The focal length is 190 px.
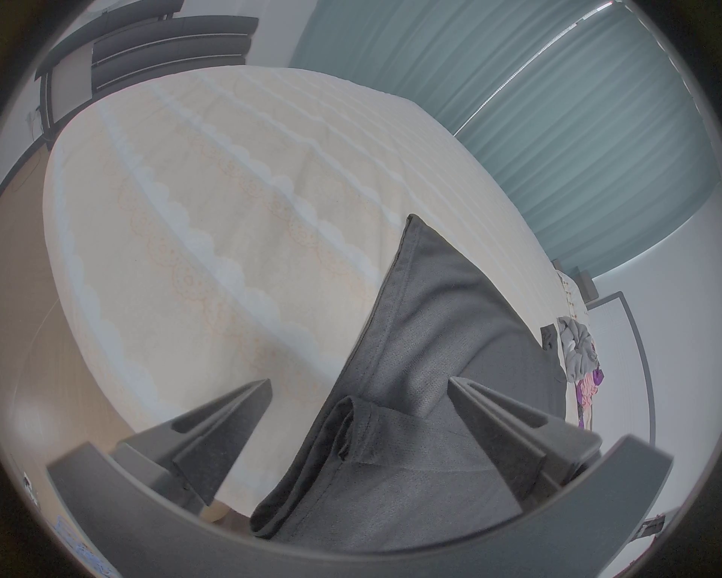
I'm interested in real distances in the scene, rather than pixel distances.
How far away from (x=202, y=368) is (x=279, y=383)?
4.1 centimetres

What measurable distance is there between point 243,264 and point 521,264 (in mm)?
592

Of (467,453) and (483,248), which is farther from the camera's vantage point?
(483,248)

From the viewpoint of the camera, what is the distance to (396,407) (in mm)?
116

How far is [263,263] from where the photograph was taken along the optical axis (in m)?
0.113

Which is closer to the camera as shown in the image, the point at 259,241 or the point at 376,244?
the point at 259,241

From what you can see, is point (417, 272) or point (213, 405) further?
point (417, 272)

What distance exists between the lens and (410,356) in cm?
13.6

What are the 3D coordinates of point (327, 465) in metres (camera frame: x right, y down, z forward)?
(-0.017, 0.095, 0.082)

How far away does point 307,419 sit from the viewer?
3.71 inches

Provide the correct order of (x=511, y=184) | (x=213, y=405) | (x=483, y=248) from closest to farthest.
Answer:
(x=213, y=405), (x=483, y=248), (x=511, y=184)

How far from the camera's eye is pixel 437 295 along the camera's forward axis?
0.175 m

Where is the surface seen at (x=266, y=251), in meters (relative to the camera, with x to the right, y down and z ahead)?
(-0.060, -0.024, 0.116)

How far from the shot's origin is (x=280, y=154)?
0.506 feet

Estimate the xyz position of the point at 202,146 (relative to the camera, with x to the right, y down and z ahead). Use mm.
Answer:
(-136, -124, 116)

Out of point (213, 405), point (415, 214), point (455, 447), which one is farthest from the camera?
point (415, 214)

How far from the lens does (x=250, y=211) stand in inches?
4.71

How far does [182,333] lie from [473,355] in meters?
0.228

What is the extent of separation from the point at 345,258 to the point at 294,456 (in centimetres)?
13.3

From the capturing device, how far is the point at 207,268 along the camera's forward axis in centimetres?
9.5

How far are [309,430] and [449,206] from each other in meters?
0.345

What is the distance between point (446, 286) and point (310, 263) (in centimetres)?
13.3

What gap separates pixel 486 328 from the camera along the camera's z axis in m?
0.200
